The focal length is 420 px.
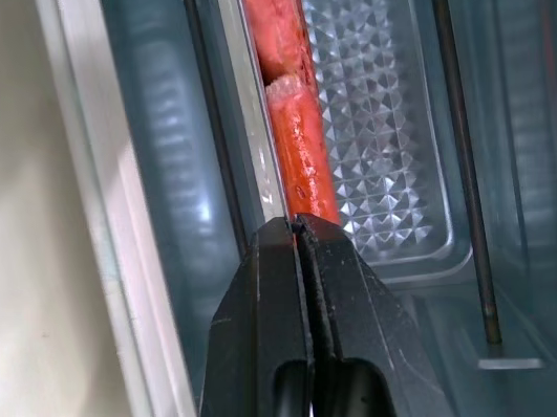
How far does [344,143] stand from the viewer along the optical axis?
34.7cm

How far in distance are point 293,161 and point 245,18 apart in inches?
1.55

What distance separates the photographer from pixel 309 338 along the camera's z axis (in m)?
0.06

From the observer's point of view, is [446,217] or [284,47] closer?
[284,47]

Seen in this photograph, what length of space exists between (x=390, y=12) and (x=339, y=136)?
104mm

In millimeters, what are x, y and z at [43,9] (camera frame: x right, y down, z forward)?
(-69, -58, 114)

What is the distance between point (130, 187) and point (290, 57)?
0.209 ft

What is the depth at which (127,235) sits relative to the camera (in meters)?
0.13

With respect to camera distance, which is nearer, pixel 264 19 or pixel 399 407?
pixel 399 407

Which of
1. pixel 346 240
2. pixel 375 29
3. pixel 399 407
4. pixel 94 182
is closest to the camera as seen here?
pixel 399 407

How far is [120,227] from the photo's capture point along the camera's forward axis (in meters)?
0.12

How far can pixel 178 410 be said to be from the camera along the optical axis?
5.38 inches

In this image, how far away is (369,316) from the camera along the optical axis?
64mm

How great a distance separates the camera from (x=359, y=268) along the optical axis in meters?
0.07

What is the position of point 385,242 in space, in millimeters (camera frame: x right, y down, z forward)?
(88, 28, 349)

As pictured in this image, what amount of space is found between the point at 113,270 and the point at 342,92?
0.875 feet

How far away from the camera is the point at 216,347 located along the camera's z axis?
0.203 ft

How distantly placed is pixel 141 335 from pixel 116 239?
3.1 centimetres

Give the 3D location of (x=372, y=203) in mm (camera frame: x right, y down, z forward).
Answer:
(77, -4, 347)

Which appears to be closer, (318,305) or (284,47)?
(318,305)

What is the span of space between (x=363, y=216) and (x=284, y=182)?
248mm

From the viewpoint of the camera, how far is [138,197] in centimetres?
13.2

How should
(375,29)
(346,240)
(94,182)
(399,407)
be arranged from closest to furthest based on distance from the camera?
(399,407)
(346,240)
(94,182)
(375,29)
